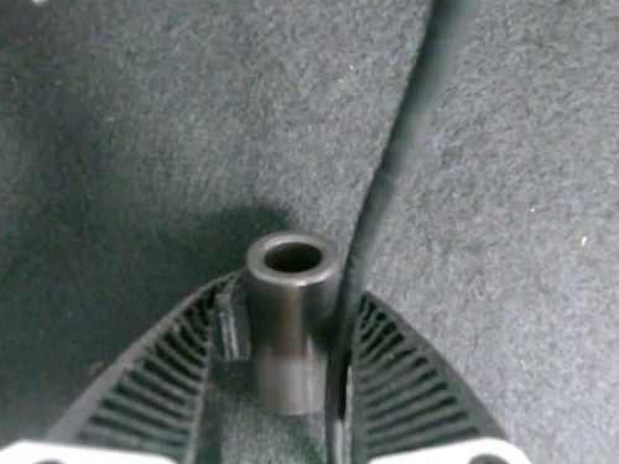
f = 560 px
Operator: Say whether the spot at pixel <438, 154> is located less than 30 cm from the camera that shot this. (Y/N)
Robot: Y.
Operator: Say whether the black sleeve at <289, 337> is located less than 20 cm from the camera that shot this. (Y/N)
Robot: Y.
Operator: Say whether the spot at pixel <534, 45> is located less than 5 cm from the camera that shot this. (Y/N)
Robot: N.
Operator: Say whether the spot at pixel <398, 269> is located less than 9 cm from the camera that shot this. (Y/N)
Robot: N.
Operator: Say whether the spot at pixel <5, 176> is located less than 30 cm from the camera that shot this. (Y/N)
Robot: Y.
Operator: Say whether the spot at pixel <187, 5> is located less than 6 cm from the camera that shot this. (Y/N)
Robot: N.
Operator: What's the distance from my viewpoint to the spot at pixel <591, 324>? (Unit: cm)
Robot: 12.5
